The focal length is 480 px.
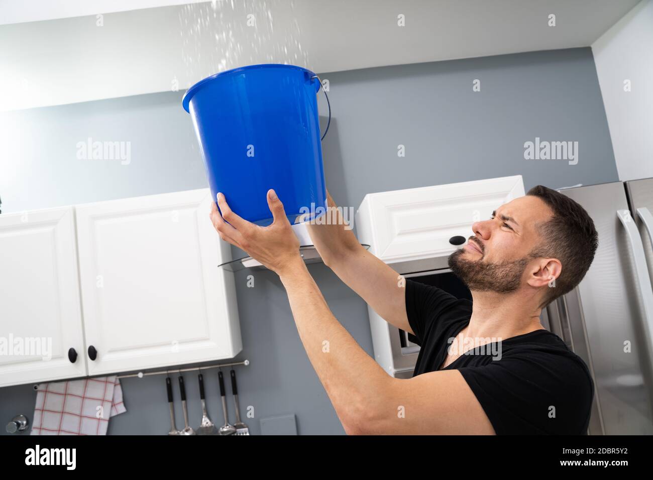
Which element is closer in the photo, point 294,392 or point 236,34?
point 236,34

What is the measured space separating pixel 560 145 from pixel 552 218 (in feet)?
5.78

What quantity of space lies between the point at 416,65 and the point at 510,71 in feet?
1.70

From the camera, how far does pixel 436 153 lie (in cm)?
258

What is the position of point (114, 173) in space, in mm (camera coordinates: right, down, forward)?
(-1123, -352, 2529)

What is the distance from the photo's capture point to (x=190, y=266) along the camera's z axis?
82.4 inches

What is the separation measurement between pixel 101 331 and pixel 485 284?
167cm

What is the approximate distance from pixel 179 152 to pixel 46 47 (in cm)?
75

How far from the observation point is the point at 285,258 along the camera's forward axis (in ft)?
2.73

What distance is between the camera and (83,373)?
2.02m

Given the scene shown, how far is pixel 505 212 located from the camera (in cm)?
113

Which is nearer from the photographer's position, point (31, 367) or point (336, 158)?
point (31, 367)

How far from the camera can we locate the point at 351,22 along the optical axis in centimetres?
207

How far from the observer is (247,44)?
210cm

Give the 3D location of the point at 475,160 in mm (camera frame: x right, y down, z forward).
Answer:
(805, -428, 2586)

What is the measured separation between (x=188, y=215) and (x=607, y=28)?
2.30 m

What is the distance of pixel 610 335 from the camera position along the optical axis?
1791 mm

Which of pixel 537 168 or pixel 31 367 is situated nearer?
pixel 31 367

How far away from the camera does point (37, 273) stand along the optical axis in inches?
81.6

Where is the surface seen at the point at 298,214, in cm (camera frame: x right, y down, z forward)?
(-5, -5, 89)

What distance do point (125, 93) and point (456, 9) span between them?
1.69 metres
